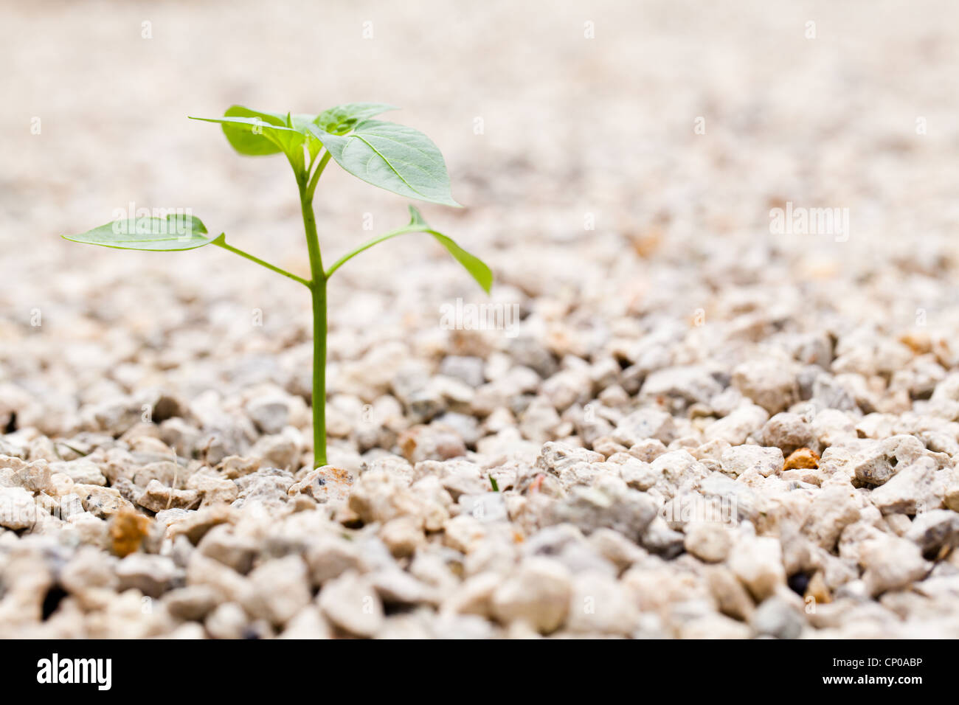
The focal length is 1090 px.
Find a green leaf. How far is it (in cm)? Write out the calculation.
Position in the image: (441, 238)
Edges: (344, 255), (491, 271)
Span in the image = √((491 - 344)² + (271 - 255)²) = 148 px
Actual span ≈ 3.8 cm
Distance from the camera = focal length × actual span / span in the image = 1090 × 3.8 / 148 = 28.0 cm
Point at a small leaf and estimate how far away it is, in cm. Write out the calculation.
Position in the image: (149, 234)
Edges: (63, 236), (216, 238)
Span in the image = √((216 - 63)² + (238 - 236)²) = 153 px
Actual span ≈ 3.8 cm
Distance from the camera = focal length × actual span / span in the image = 1090 × 3.8 / 153 = 27.1 cm
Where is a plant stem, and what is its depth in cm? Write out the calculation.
Position in the image: (316, 325)
Edges: (319, 164), (322, 463)
Span in the image = √((322 - 319)² + (463 - 164)²) = 299 px
Actual span ≈ 8.0 cm
Distance from the camera = focal length × actual span / span in the image = 1090 × 8.0 / 299 = 29.2 cm
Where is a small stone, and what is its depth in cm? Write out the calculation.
Position in the image: (605, 509)
Edges: (547, 507), (656, 509)
Span in the image = √((656 - 547)² + (509 - 507)²) = 109 px
Actual span ≈ 2.5 cm
Distance from the camera = focal length × actual span / span in the image = 1090 × 2.5 / 109 = 25.0 cm
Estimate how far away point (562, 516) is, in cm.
25.2
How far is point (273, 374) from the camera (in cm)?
38.0
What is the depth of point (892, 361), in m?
0.353
